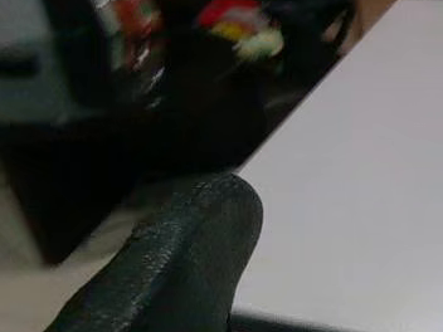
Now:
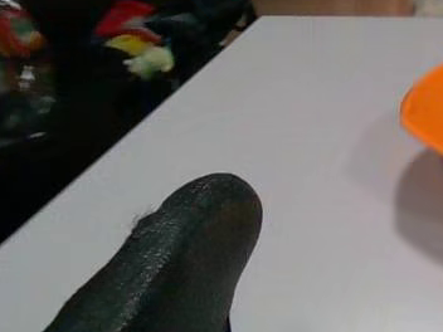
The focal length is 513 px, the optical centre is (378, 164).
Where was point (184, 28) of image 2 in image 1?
[295, 16]
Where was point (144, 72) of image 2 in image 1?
[253, 55]
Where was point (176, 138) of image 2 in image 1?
[364, 83]
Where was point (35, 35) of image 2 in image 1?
[154, 18]
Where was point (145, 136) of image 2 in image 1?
[334, 80]
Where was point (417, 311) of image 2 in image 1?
out of view
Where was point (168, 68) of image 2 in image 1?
[275, 52]
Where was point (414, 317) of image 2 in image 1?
out of view
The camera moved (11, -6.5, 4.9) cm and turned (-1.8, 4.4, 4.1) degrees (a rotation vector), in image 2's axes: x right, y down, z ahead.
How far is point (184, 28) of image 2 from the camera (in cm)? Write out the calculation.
Match in image 1: (295, 16)
Lens distortion: small
With the camera's turn undone = (295, 16) rotated by (1.8, -4.4, -4.1) degrees = (242, 4)
Parallax in x = 242 − 184 = 58 px
Pixels from centre = 242 − 378 = -136 px
Depth = (focal length × move right − pixels from centre × move ahead) / parallax = (513 × 11 − (-136) × 4.9) / 58 = (5643 − (-666.4)) / 58 = 6309.4 / 58 = 108.8 cm
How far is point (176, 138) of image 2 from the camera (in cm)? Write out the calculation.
Match in image 1: (364, 83)
Lens distortion: small
With the camera's turn undone = (364, 83) rotated by (1.8, -4.4, -4.1) degrees = (318, 69)
Parallax in x = 318 − 176 = 142 px
Pixels from centre = 318 − 378 = -60 px
Depth = (focal length × move right − pixels from centre × move ahead) / parallax = (513 × 11 − (-60) × 4.9) / 142 = (5643 − (-294)) / 142 = 5937 / 142 = 41.8 cm
